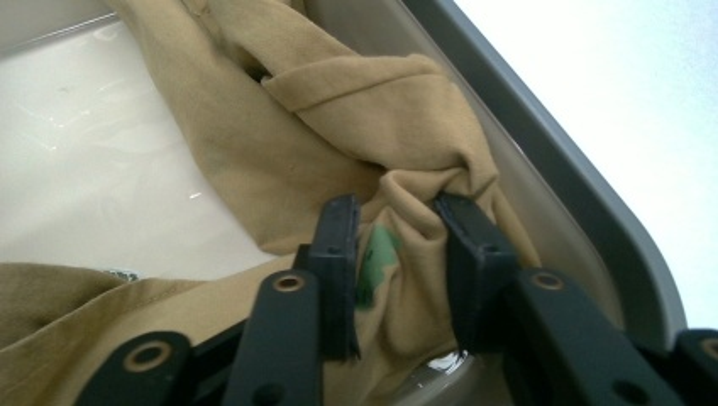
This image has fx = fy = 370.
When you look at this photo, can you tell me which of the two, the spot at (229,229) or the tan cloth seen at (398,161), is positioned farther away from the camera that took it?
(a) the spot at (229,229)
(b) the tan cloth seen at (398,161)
a
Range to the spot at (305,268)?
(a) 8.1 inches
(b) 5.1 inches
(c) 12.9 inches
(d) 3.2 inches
d
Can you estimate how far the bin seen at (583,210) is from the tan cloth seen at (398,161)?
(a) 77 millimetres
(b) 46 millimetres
b
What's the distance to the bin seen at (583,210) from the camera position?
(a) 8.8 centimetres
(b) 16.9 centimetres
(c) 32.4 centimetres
a
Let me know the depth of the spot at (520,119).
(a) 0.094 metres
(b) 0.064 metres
a
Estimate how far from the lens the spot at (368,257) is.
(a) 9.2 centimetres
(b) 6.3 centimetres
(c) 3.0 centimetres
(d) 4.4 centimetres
a
